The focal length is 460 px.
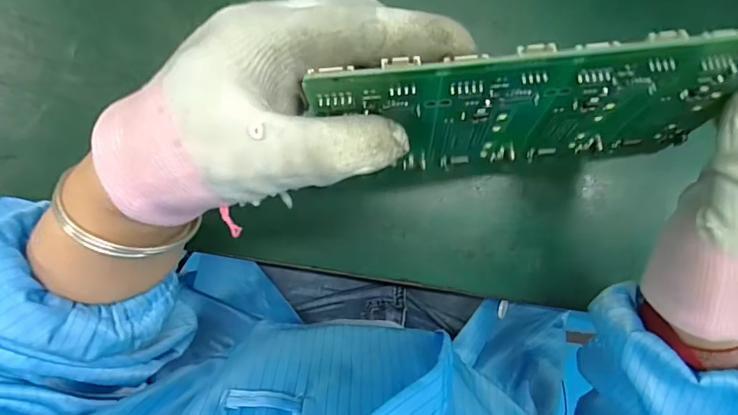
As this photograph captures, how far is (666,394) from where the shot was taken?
8.68 inches

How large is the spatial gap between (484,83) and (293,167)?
0.240ft

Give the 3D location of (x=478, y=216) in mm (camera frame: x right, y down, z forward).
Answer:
(82, 7, 335)

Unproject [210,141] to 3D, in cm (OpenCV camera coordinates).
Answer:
(-5.4, -2.3, 16.9)

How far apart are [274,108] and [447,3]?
0.21 meters

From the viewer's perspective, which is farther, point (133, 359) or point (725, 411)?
point (133, 359)

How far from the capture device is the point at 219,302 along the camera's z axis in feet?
1.43

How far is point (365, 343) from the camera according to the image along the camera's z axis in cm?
26.8

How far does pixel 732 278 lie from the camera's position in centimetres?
18.5

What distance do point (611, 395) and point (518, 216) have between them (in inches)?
5.36

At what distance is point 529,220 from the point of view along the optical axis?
0.34 meters

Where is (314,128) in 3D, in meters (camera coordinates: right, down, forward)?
(-0.018, -0.028, 0.167)

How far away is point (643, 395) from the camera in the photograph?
22.7 cm

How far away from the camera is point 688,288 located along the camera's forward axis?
0.20 m

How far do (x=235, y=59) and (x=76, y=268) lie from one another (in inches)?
5.05

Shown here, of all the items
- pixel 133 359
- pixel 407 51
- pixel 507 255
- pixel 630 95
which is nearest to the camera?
pixel 407 51

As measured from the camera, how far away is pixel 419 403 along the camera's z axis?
0.18 meters

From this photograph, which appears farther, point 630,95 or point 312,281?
point 312,281

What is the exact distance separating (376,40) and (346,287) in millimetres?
330

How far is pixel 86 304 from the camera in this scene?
0.24 meters

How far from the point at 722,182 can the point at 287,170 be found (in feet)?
0.60

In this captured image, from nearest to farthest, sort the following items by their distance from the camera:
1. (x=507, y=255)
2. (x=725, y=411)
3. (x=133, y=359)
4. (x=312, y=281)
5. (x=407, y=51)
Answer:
(x=407, y=51)
(x=725, y=411)
(x=133, y=359)
(x=507, y=255)
(x=312, y=281)

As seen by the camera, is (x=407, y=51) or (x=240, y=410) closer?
(x=407, y=51)
